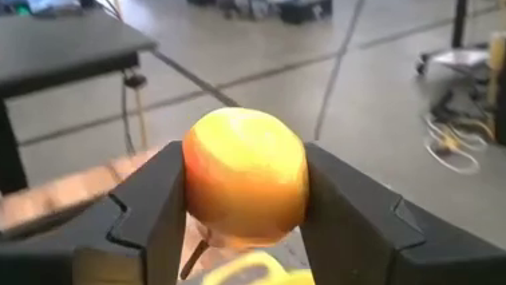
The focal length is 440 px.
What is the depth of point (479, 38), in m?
3.409
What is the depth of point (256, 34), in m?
4.386
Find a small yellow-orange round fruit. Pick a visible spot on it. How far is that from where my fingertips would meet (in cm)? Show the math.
Where the fingertips would meet: pixel (252, 160), depth ≈ 10.9 cm
Small yellow-orange round fruit: pixel (242, 149), depth ≈ 9.1 cm
Forward = object depth - fingertip depth = 9.1 - 10.9 = -1.8 cm
Right of the fingertips ≈ -0.4 cm
Down from the fingertips ≈ -0.5 cm
Total distance = sqrt(forward^2 + right^2 + down^2) = sqrt((-1.8)^2 + (-0.4)^2 + (-0.5)^2) = 1.9 cm
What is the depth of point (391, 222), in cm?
6.7
